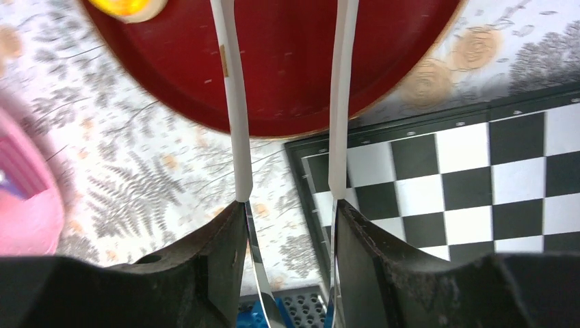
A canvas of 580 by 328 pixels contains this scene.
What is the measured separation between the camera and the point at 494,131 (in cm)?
21.8

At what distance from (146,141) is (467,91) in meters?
0.299

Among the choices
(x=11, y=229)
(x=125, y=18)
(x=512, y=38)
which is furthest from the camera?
(x=11, y=229)

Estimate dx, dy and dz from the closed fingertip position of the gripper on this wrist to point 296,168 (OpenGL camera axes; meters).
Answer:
(0.004, 0.017, -0.112)

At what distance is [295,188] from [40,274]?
0.782 ft

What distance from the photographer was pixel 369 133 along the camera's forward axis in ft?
0.774

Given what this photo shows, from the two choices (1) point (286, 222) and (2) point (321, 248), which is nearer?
(2) point (321, 248)

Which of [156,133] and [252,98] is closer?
[252,98]

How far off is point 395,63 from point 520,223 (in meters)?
0.168

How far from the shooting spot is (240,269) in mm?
126

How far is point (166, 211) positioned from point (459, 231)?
30.0cm

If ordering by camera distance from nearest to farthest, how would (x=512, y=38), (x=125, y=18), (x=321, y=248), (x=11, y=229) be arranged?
(x=512, y=38), (x=125, y=18), (x=321, y=248), (x=11, y=229)

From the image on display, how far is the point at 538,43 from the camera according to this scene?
20.8 centimetres

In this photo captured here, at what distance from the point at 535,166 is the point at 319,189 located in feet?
0.553

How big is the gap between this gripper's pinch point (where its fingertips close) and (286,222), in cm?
16.7

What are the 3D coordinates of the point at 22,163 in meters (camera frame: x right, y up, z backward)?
(-0.302, 0.004, -0.327)

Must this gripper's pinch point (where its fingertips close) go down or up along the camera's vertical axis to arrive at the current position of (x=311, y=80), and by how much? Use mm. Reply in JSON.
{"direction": "up", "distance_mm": 90}

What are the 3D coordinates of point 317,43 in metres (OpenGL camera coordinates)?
(0.019, 0.098, -0.233)

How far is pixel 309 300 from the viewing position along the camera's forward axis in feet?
1.106

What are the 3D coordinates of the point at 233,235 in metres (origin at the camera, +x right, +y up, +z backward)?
(-0.022, -0.025, -0.107)

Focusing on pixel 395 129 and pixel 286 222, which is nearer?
pixel 395 129

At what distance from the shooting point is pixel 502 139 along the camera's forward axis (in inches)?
8.62

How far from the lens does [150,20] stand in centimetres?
24.9

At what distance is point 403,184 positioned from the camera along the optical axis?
0.812ft

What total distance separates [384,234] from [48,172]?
0.378 meters

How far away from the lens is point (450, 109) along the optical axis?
0.218 m

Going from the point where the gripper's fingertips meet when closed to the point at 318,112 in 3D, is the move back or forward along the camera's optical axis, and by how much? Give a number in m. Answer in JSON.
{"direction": "forward", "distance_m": 0.102}
